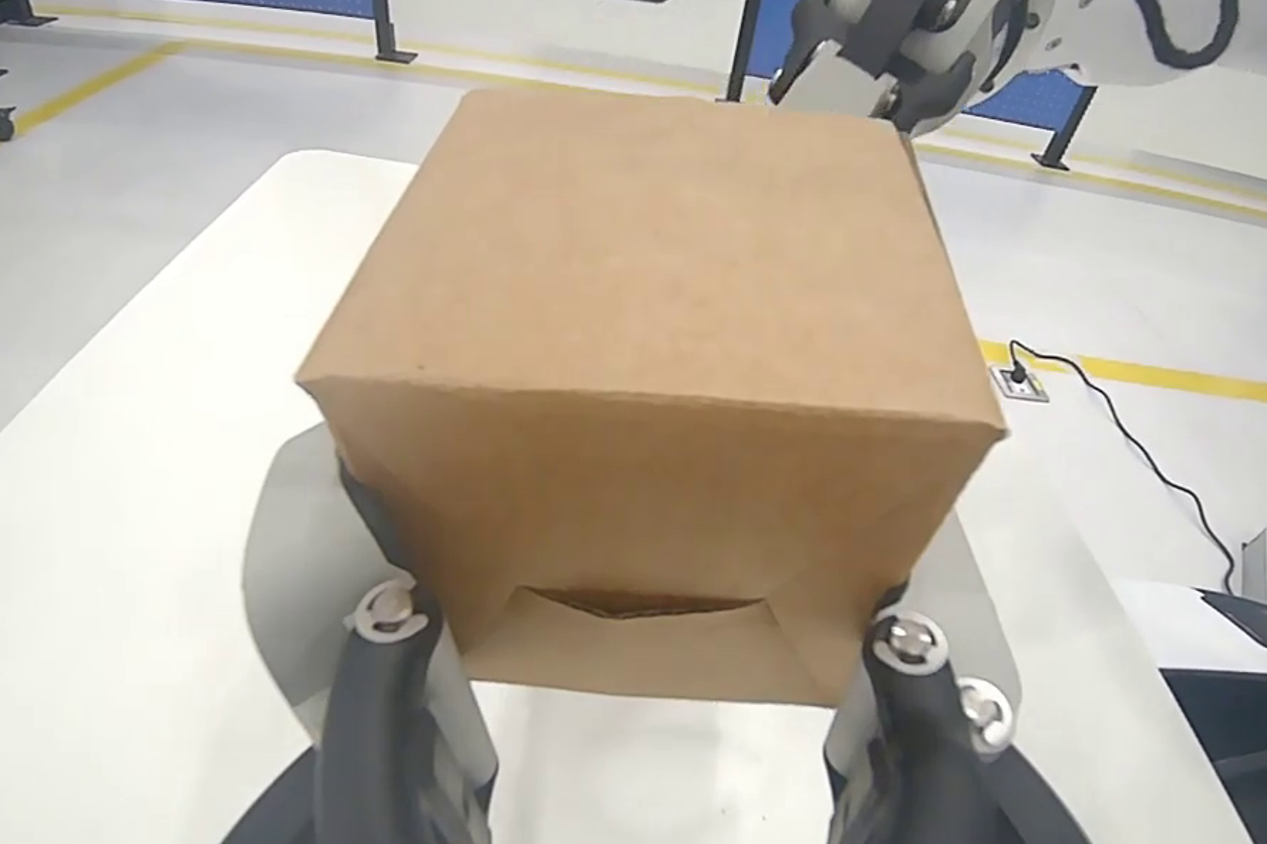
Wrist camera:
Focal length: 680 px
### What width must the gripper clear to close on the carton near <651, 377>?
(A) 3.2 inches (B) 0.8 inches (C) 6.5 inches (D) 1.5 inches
(A)

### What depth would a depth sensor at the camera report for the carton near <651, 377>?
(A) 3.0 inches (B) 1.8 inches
(A)

